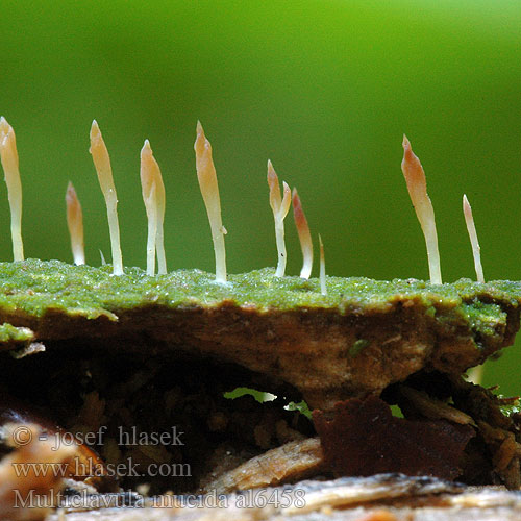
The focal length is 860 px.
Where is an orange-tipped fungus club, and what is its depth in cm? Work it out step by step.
Position in the image: (211, 200)
Edges: (198, 121), (225, 281)
Size in the image = √((225 - 198)² + (281 - 121)²) = 162 px
Real size ≈ 1.1 cm
Distance from the camera = focal length × real size / size in the image = 860 × 1.1 / 162 = 5.8 cm
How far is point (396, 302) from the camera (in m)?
0.049
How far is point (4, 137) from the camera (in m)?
0.060
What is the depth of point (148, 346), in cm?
5.3
